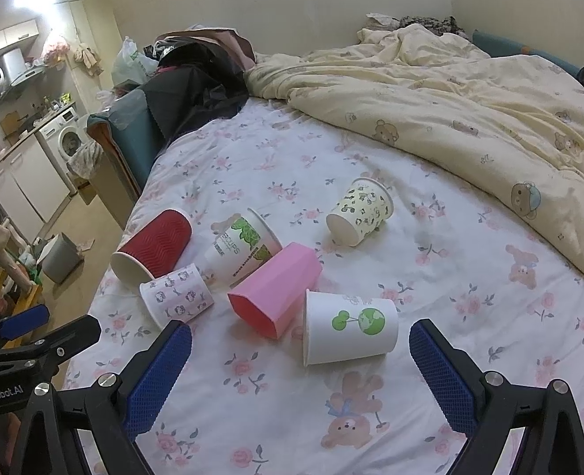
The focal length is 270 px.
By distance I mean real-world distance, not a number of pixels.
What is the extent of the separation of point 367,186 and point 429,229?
10.3 cm

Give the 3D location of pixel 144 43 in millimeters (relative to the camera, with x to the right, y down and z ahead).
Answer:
(-906, -1183, 1156)

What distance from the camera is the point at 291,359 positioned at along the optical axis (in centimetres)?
25.5

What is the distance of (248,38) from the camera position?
1246mm

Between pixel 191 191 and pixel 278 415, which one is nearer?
pixel 278 415

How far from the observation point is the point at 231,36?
1003 millimetres

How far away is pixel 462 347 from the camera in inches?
8.58

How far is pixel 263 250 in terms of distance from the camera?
0.31 m

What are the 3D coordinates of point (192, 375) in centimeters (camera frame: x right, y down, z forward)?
(-10.9, 14.8, 25.4)

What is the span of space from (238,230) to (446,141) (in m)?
0.35

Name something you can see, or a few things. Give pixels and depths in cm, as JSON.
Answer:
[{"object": "floral bed", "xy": [267, 416], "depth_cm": 21.4}, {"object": "white cup", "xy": [351, 327], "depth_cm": 21.0}]

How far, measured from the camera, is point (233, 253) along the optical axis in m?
0.31

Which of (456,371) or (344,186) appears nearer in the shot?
(456,371)

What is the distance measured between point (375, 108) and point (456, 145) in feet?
0.63

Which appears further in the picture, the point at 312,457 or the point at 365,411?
the point at 365,411

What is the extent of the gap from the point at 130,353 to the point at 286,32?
1.63 metres

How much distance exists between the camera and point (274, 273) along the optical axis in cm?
27.1

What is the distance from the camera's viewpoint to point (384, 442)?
172mm
